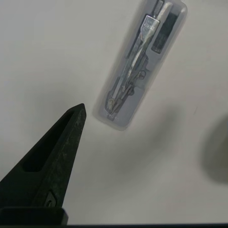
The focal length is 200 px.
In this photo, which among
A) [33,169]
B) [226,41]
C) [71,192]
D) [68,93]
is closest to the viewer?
[33,169]

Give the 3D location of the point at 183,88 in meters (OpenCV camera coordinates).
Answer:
(0.068, -0.025, 0.192)

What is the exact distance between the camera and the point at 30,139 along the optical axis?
262 millimetres

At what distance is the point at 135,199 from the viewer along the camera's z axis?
0.795 feet

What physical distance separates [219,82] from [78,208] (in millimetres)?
228

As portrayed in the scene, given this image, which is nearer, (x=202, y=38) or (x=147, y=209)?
(x=202, y=38)

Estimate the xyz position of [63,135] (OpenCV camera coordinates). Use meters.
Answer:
(-0.023, 0.010, 0.100)

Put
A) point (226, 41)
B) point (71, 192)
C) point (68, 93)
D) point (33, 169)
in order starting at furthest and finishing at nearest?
point (71, 192), point (68, 93), point (226, 41), point (33, 169)

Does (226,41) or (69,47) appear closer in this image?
(226,41)

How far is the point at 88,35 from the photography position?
8.16 inches

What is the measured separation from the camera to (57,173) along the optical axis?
86 millimetres

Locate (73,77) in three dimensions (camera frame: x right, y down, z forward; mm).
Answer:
(-42, -38, 224)

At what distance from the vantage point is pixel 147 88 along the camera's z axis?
0.666ft

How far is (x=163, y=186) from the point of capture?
0.227 meters

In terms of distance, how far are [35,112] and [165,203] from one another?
0.184 m

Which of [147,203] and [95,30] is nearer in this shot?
[95,30]

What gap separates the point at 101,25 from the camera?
0.201m

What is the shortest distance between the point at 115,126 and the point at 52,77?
0.085m

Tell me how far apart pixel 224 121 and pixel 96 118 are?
0.133m

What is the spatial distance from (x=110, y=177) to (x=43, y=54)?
0.155 m

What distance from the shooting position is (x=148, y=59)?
0.640 ft

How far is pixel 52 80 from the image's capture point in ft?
0.763

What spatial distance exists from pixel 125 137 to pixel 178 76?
85 millimetres
